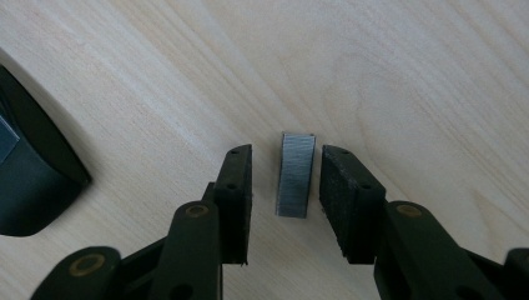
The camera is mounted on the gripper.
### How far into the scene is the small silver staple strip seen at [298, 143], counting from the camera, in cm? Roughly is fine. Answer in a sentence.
Relative to the camera, the small silver staple strip seen at [298, 143] sits at a depth of 11 centimetres.

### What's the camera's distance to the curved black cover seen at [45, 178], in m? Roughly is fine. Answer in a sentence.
The distance between the lens and the curved black cover seen at [45, 178] is 0.11 metres.

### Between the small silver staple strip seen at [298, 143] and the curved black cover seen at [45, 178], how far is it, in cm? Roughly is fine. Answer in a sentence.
The estimated distance from the small silver staple strip seen at [298, 143] to the curved black cover seen at [45, 178] is 10 centimetres.

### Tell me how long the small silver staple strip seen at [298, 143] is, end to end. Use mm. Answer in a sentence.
The span of the small silver staple strip seen at [298, 143] along its longest direction is 35 millimetres.

